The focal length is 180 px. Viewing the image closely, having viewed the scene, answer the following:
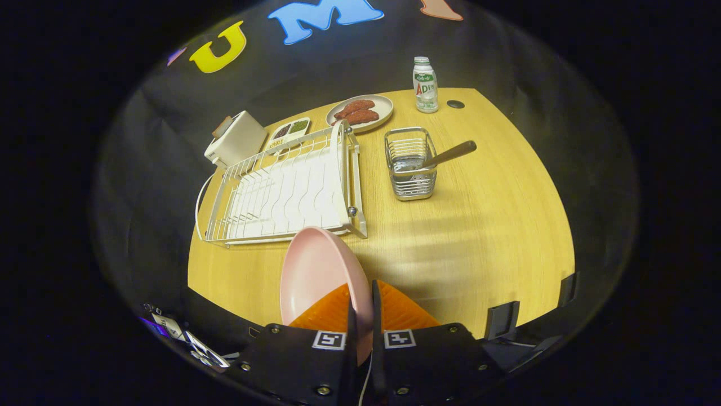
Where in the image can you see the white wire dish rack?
[281, 189]

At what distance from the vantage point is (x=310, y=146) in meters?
0.463

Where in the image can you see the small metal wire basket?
[410, 163]

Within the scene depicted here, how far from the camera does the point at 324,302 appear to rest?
0.339 ft

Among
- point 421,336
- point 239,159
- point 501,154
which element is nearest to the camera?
point 421,336

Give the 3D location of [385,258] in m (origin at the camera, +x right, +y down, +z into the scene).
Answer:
(0.030, 0.085, 0.275)

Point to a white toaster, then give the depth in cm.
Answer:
(236, 138), 43.2 cm

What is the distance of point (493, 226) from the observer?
247 millimetres

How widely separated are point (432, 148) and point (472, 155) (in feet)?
0.442

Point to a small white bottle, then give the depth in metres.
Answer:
(425,84), 0.319 metres

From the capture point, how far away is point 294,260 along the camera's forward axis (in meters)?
0.238

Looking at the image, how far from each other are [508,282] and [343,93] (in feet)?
2.508

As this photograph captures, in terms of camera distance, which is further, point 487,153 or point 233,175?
point 233,175

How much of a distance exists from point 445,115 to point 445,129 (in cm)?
7.8

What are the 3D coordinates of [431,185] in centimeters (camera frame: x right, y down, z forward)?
(9.9, -4.4, 26.9)

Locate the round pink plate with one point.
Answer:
[316,276]

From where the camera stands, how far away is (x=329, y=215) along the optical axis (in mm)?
339

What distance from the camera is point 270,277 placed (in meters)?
0.312

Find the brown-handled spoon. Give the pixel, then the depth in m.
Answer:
[442, 157], 0.198 m

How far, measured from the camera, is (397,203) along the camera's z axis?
317 mm

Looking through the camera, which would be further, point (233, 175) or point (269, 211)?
point (233, 175)

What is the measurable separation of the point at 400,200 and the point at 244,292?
1.339ft

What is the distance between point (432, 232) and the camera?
27.4cm
